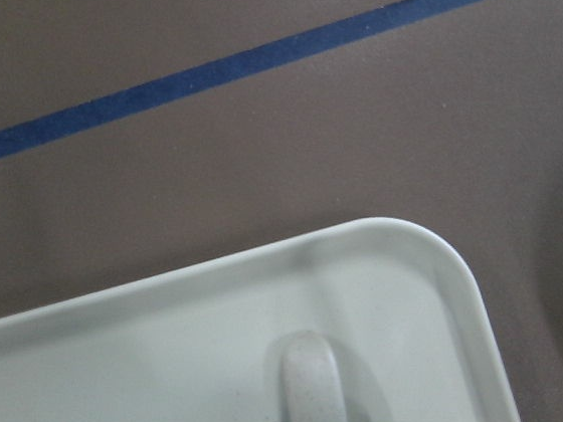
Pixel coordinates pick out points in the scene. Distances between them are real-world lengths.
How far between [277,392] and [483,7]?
0.163 m

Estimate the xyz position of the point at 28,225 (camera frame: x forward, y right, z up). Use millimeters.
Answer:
(168, -89, -5)

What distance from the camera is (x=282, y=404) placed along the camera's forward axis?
159 mm

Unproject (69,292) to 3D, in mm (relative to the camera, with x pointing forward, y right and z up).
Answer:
(165, -73, -28)

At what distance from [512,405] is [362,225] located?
78 mm

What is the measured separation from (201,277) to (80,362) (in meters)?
0.049

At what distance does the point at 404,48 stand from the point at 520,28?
47 millimetres

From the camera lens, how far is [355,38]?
0.582 feet

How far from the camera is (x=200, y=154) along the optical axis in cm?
17.1

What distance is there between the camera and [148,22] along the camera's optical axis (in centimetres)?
17.8

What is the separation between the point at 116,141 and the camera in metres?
0.172

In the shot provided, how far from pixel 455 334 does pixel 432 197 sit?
1.92 inches

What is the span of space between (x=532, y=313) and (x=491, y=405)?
35 mm

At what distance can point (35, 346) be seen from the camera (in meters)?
0.161

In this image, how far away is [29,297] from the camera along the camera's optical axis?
16.5 cm

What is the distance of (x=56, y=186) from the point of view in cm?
17.0

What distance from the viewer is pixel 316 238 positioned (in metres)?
0.159

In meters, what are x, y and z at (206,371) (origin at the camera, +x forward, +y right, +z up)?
(0.160, -0.025, -0.054)
